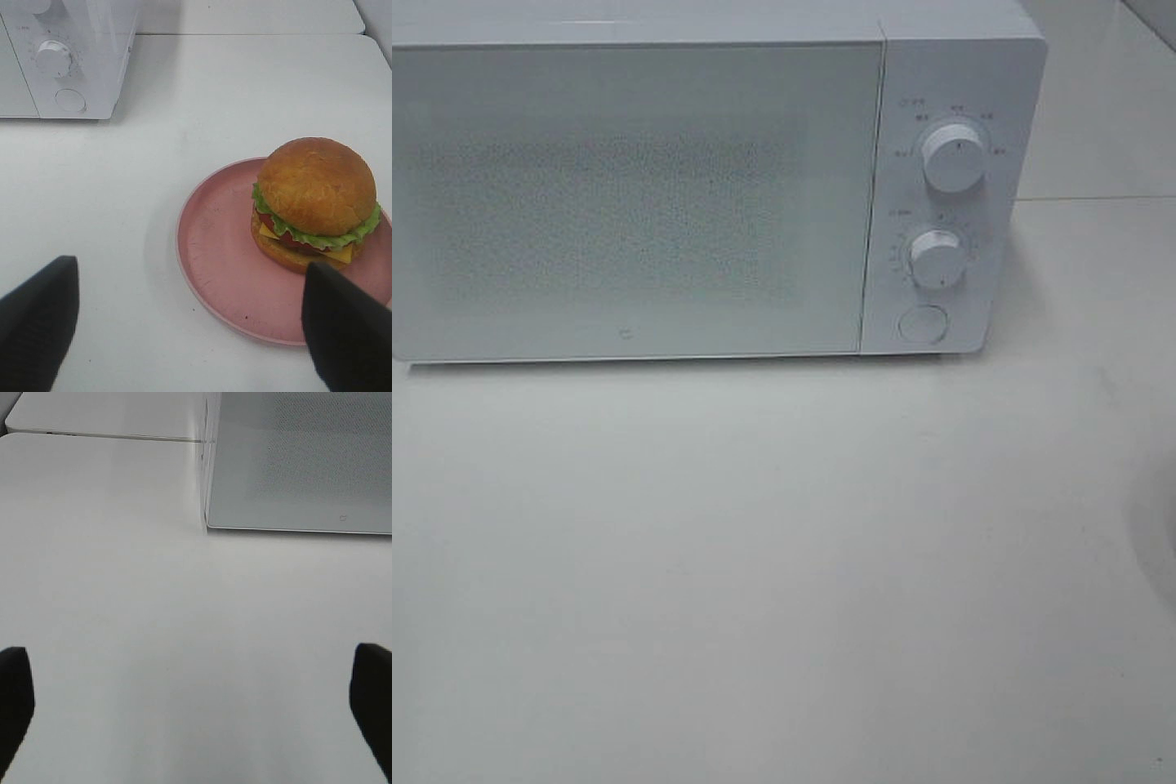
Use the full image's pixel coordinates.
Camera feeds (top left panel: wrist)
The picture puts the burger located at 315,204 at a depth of 327 mm.
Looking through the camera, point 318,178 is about 330 mm away.
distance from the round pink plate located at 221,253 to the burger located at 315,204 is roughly 109 mm
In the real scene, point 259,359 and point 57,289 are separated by 278 mm, point to point.
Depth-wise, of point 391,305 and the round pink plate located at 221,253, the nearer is point 391,305.
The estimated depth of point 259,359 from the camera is 338 mm.
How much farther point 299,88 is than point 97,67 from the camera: 109 mm.
